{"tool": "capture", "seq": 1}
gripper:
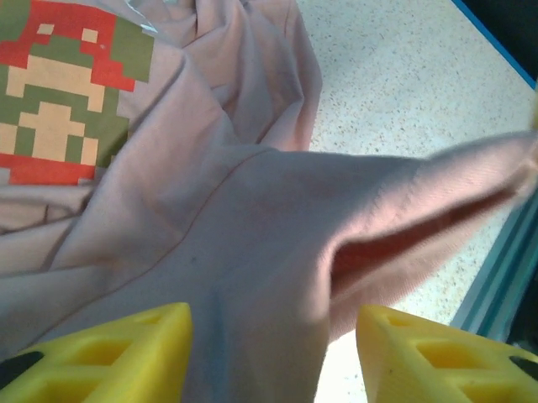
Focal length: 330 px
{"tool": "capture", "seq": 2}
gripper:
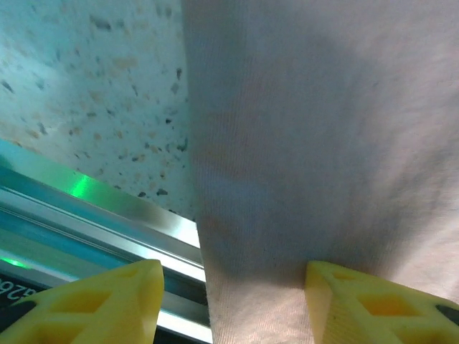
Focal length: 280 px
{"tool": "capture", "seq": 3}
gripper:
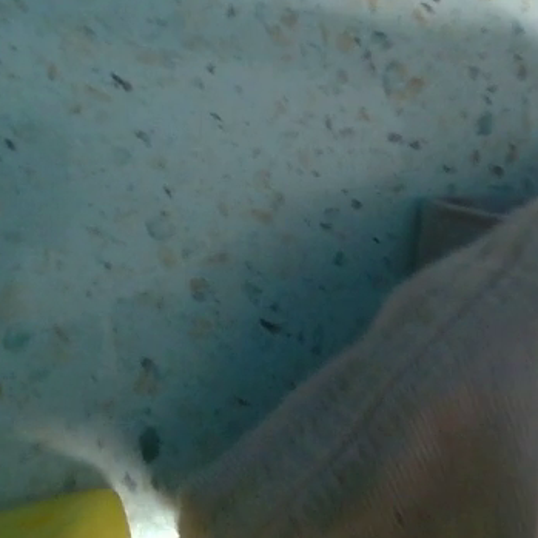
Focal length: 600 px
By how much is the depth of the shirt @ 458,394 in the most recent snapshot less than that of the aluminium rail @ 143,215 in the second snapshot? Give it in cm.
2.6

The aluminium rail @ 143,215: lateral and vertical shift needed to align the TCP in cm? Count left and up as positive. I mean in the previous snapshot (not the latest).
[3.4, 0.9]

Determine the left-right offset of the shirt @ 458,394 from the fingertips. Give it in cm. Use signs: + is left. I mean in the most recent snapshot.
-1.5

